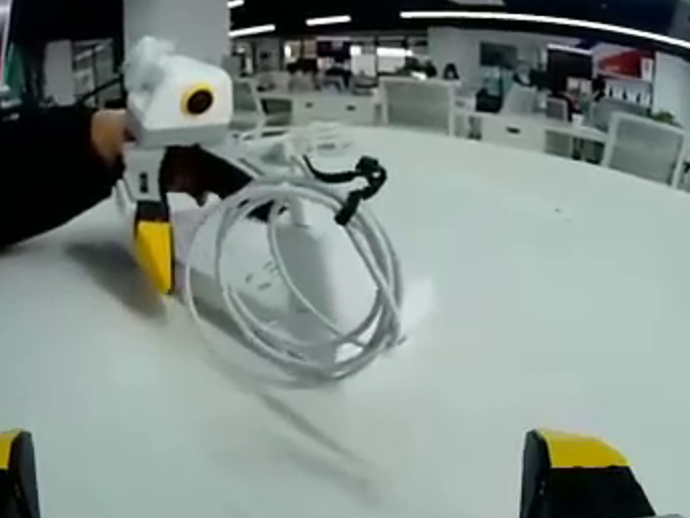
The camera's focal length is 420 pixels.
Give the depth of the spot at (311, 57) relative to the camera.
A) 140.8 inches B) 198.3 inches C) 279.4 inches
B) 198.3 inches
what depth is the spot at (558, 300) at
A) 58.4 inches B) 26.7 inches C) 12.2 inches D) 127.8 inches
C) 12.2 inches
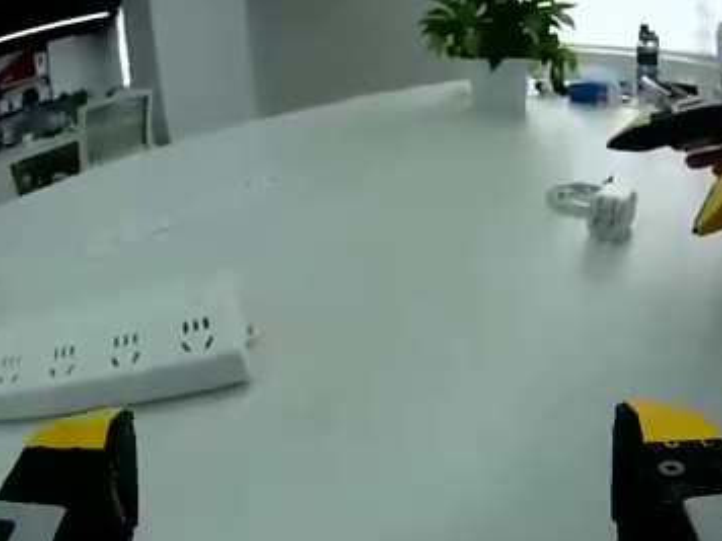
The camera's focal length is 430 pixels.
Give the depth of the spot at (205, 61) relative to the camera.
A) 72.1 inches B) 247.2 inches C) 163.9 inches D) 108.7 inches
D) 108.7 inches
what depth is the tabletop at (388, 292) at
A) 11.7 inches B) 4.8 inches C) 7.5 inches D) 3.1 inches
A) 11.7 inches
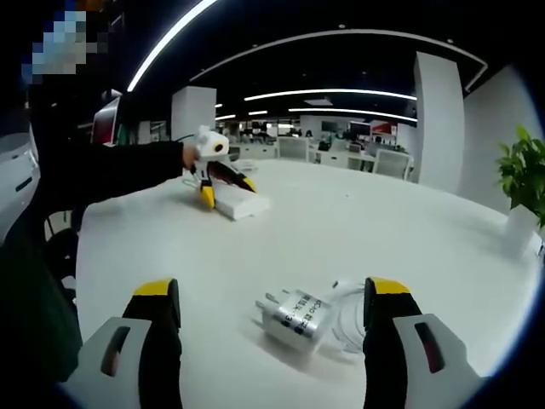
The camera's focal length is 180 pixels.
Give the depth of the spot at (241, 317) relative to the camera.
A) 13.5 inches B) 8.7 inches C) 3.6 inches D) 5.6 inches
D) 5.6 inches
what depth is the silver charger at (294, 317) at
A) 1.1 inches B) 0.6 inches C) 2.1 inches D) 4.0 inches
D) 4.0 inches
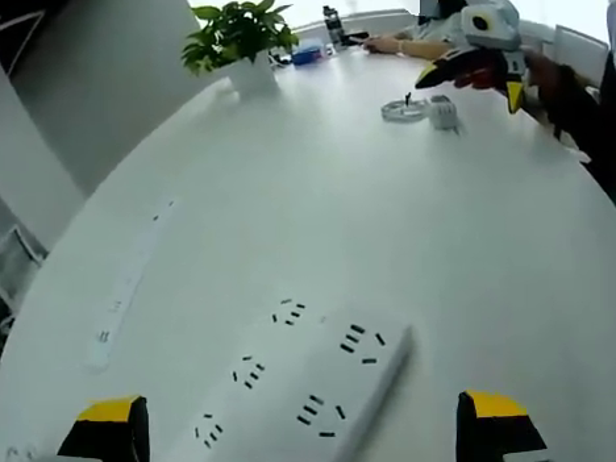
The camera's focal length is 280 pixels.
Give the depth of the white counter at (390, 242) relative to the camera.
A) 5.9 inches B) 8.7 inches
B) 8.7 inches
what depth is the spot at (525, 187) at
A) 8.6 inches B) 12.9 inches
A) 8.6 inches
